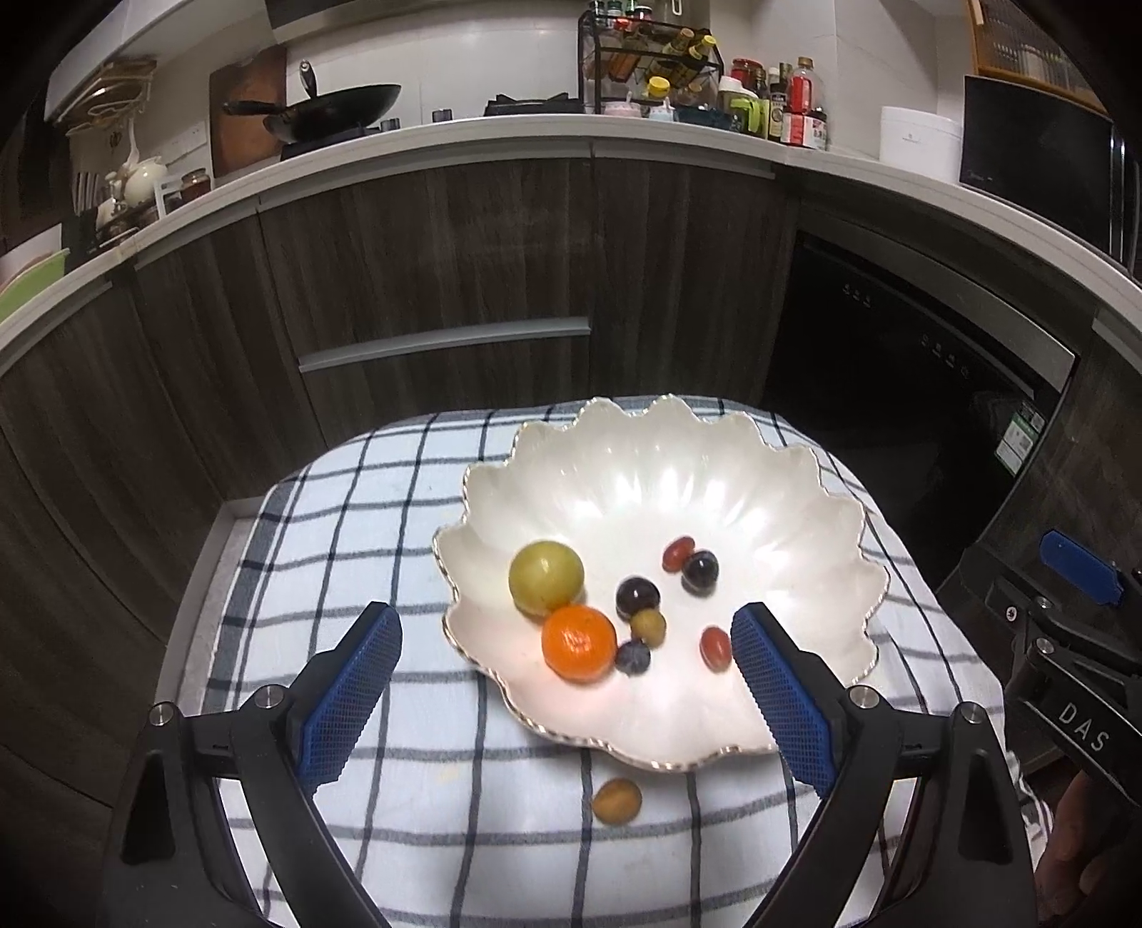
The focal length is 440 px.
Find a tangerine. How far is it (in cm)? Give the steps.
Position in the image: (579, 641)
Edge pixels: (541, 644), (617, 644)
Apparent span = 617 − 541 = 76 px
True span ≈ 4.3 cm
Depth = focal length × true span / apparent span = 440 × 4.3 / 76 = 24.9 cm
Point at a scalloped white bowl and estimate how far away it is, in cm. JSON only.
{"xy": [714, 486], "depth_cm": 34.4}
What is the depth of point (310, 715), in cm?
6.3
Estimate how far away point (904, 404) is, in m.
0.500
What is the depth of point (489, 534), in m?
0.290
